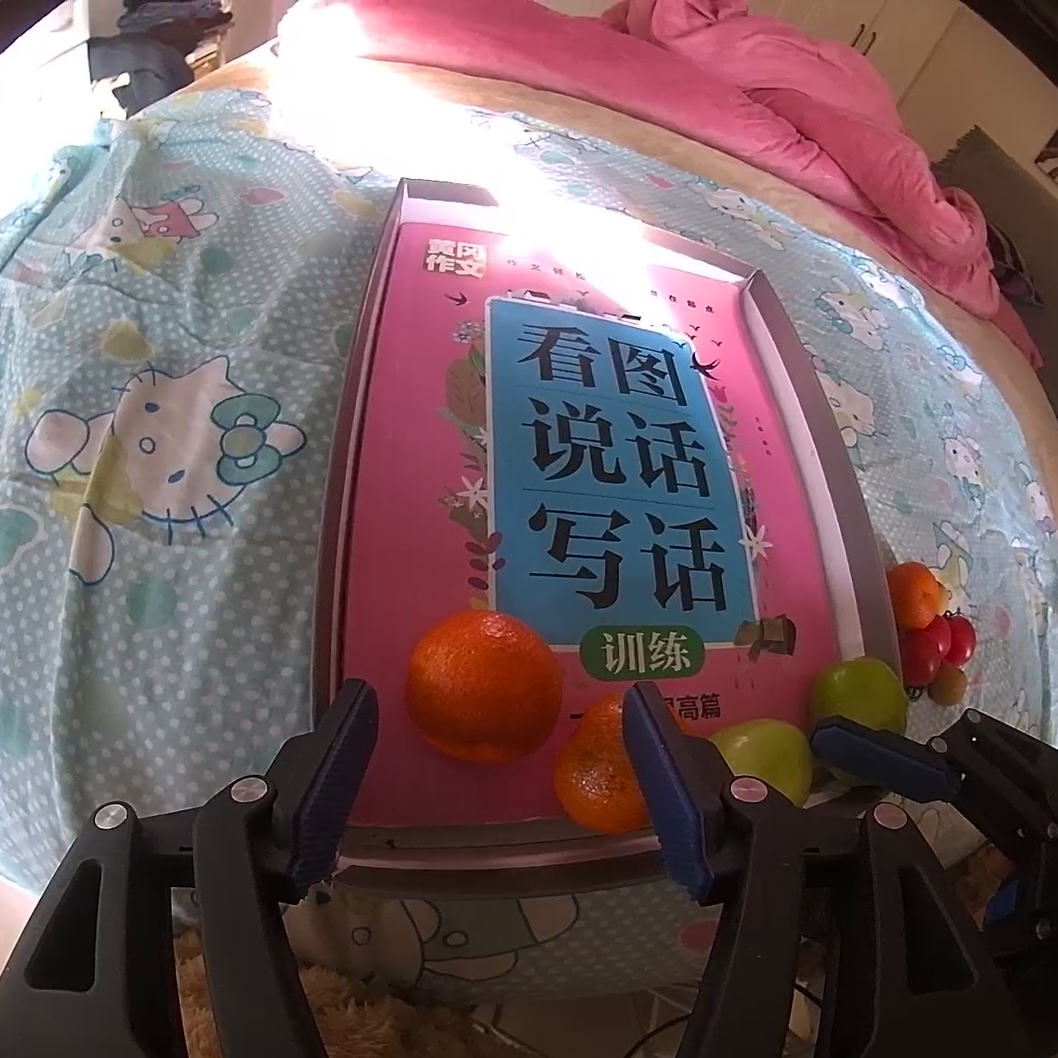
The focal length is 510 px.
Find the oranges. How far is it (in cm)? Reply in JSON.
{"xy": [481, 682], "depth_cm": 11.8}
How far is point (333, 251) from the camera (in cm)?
20.1
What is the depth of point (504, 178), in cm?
27.8
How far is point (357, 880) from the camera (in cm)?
10.3
